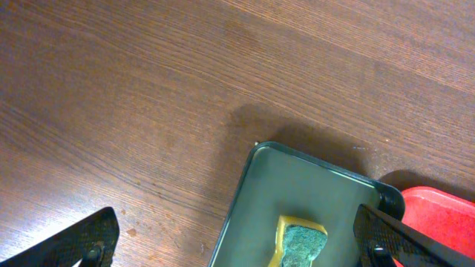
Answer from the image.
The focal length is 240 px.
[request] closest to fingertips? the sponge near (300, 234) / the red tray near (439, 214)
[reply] the sponge
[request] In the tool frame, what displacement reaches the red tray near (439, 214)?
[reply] 26.1 cm to the right; 15.8 cm down; 16.1 cm forward
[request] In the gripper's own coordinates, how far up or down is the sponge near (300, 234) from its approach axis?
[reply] 15.7 cm down
